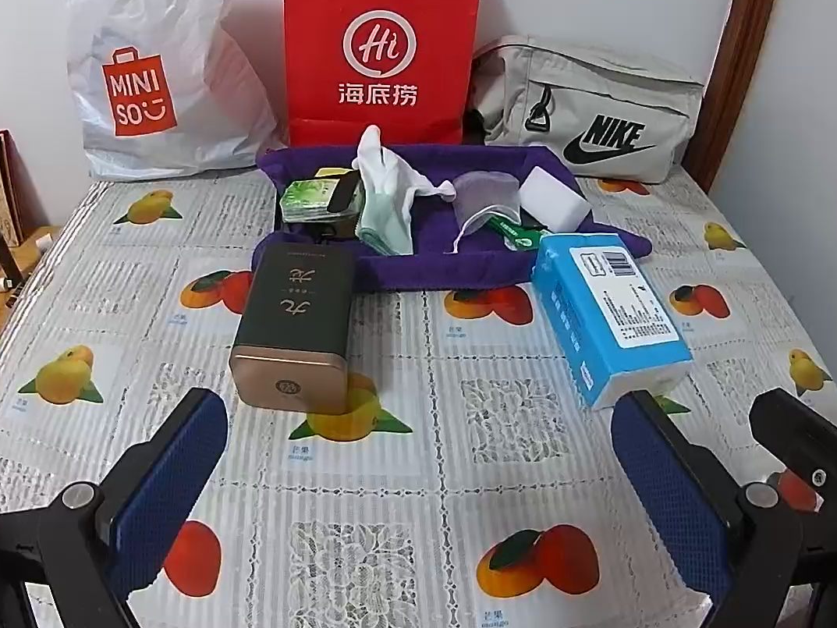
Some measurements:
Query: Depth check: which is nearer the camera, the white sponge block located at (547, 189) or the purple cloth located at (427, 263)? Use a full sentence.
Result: For the white sponge block located at (547, 189) versus the purple cloth located at (427, 263), closer to the camera is the purple cloth.
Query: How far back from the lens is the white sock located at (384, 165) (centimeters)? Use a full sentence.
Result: The white sock located at (384, 165) appears at a camera distance of 48.3 cm.
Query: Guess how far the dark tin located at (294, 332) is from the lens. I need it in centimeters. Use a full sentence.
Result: In camera coordinates, the dark tin located at (294, 332) has a depth of 31.5 cm.
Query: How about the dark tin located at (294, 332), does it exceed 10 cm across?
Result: no
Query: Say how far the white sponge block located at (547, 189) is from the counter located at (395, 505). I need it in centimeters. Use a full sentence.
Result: Measured point to point, the white sponge block located at (547, 189) and the counter located at (395, 505) are 36.0 cm apart.
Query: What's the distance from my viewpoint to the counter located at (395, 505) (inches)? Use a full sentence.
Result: From where the picture was taken, the counter located at (395, 505) is about 11.4 in away.
